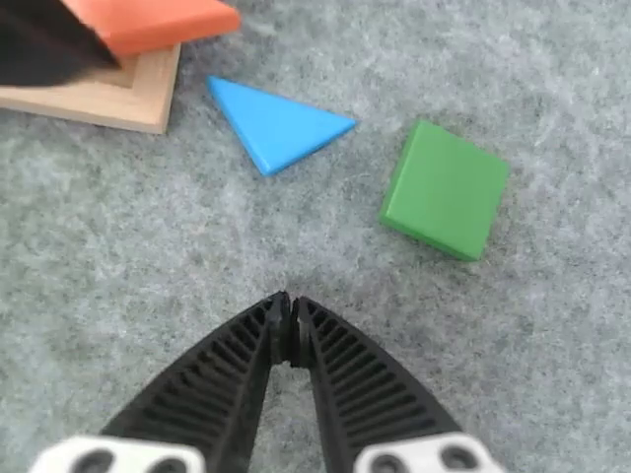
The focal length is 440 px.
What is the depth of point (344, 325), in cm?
11.2
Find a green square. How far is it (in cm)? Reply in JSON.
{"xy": [446, 189], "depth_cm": 14.3}
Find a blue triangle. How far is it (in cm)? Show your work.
Position in the image: (276, 126)
Edge pixels: (260, 170), (282, 97)
Span in pixels = √((282 - 260)² + (170 - 97)²) = 76 px
Real span ≈ 2.4 cm
Distance from the camera = focal length × real span / span in pixels = 440 × 2.4 / 76 = 13.9 cm
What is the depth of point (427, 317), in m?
0.15
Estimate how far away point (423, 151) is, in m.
0.14
